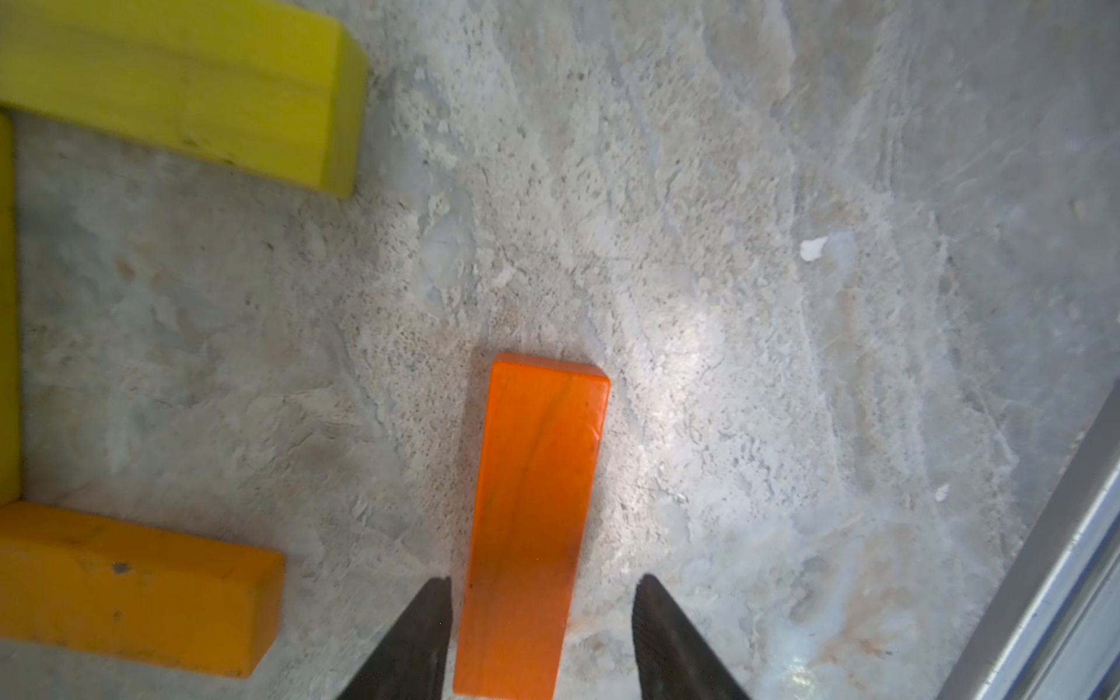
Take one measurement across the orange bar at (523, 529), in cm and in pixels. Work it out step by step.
True size ≈ 2.8 cm
Opposite edges: (472, 523), (582, 537)
Apparent size = √((582 − 472)² + (537 − 523)²) = 111 px
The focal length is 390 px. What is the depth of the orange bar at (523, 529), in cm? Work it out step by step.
Distance from the camera = focal length × true size ÷ apparent size = 390 × 2.8 ÷ 111 = 9.8 cm
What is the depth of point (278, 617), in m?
0.111
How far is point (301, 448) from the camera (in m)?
0.102
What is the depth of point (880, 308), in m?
0.106
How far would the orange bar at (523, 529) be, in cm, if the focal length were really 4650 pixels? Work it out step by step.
Distance from the camera = focal length × true size ÷ apparent size = 4650 × 2.8 ÷ 111 = 117.3 cm
